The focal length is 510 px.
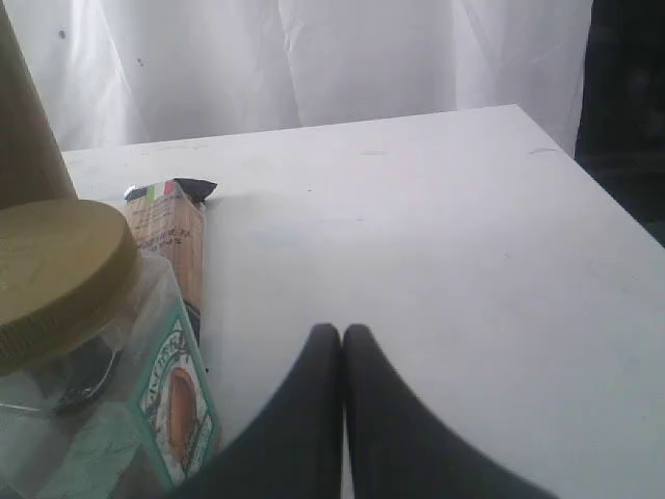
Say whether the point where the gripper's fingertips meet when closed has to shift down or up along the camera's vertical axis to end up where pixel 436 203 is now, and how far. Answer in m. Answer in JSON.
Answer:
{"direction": "up", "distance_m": 0.058}

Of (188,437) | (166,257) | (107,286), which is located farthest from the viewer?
(166,257)

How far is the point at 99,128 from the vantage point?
809mm

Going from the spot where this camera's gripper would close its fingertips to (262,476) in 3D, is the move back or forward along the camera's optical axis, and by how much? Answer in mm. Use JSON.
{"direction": "back", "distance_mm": 57}

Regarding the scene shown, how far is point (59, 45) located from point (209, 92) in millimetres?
221

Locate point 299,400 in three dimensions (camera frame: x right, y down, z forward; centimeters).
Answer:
(-0.5, 2.8, 8.4)

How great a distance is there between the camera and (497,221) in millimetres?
485

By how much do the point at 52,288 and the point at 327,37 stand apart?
0.632 metres

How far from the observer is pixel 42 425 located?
19.0cm

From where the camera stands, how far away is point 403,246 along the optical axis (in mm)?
466

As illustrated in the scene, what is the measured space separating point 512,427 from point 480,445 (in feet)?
0.077

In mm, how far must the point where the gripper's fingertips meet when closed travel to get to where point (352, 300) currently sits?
292

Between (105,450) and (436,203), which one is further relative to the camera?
(436,203)

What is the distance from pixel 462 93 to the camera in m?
0.774

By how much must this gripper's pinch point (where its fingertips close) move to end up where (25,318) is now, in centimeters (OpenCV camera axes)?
(-10.3, -0.3, 5.2)

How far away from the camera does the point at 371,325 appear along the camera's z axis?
0.385 metres

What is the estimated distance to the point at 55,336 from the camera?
7.06 inches

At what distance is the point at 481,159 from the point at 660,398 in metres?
0.342

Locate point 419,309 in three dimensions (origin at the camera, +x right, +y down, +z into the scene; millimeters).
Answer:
(68, 63, 395)

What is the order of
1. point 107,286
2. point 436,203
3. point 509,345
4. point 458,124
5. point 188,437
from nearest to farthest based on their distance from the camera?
1. point 107,286
2. point 188,437
3. point 509,345
4. point 436,203
5. point 458,124

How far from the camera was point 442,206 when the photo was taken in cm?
51.8

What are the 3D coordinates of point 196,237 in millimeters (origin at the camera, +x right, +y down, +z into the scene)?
(-123, 9, 469)

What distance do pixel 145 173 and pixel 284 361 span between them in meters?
0.384

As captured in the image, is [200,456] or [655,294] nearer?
[200,456]

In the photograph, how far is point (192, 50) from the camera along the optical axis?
0.739m

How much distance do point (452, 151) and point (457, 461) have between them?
23.09 inches
